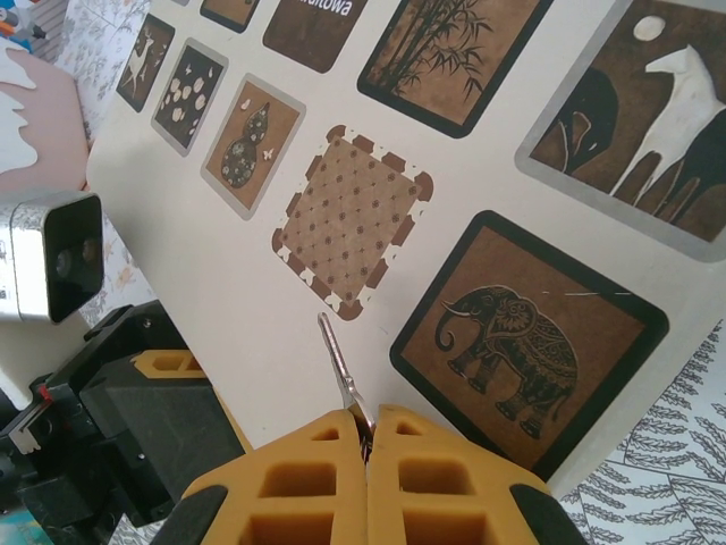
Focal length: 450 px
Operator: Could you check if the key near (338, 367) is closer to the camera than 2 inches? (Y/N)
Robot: N
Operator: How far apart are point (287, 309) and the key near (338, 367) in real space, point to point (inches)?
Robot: 1.1 inches
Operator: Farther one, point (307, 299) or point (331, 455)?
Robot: point (307, 299)
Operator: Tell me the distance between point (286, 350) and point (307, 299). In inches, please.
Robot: 0.6 inches
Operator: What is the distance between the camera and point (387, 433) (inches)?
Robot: 3.1 inches
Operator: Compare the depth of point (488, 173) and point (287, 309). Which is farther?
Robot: point (287, 309)
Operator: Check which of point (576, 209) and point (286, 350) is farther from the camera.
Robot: point (286, 350)
